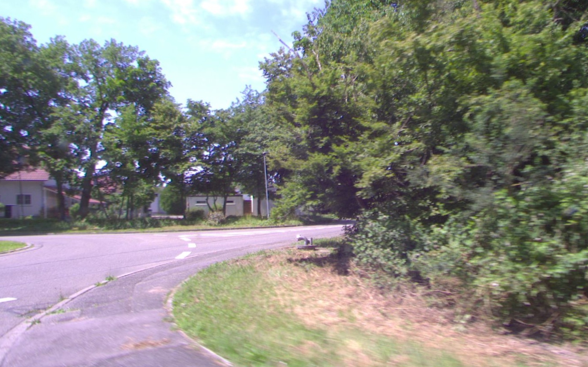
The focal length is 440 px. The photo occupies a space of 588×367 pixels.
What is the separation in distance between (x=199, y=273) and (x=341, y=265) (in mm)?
3256

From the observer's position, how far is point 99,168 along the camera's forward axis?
30.4 metres

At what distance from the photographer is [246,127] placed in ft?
117

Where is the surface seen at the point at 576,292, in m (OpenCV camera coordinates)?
(4.24, 1.57, 6.11)

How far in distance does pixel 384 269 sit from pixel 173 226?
21.6 metres

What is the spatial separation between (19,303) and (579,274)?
857 centimetres

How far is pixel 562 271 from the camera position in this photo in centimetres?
581

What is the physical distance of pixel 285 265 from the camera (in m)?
10.3

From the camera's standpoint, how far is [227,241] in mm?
18069

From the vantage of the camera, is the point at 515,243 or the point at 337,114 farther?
the point at 337,114

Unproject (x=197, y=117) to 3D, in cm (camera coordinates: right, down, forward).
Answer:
(-687, -455, 3252)

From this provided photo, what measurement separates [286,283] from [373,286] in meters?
1.77

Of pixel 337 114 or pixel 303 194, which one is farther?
pixel 337 114

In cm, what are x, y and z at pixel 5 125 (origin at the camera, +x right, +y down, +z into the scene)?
(-2215, -425, 3601)

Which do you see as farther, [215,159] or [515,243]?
[215,159]

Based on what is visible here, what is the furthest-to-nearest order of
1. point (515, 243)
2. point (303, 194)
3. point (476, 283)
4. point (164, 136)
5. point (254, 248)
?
point (164, 136), point (254, 248), point (303, 194), point (476, 283), point (515, 243)

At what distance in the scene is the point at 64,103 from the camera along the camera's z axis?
30671mm

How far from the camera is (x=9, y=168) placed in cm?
3165

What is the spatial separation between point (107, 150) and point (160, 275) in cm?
2832

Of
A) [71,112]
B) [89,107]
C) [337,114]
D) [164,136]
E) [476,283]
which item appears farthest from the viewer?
[89,107]

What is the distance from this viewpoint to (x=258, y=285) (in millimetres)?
7947

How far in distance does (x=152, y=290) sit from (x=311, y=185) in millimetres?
4284

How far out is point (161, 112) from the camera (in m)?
31.5
